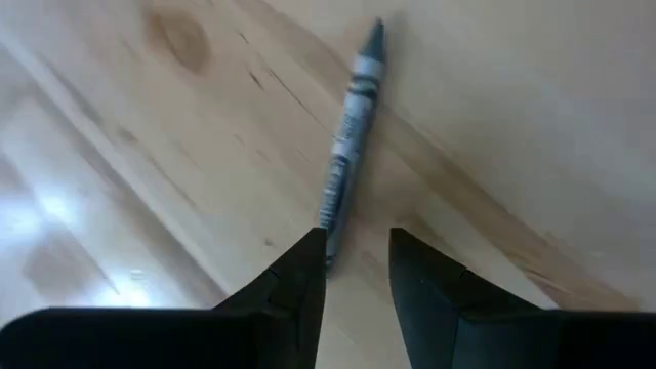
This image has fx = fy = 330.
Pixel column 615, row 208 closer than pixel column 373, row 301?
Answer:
yes
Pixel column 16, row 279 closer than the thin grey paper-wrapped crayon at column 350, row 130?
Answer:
no
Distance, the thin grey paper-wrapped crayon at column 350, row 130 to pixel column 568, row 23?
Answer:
roughly 69 mm
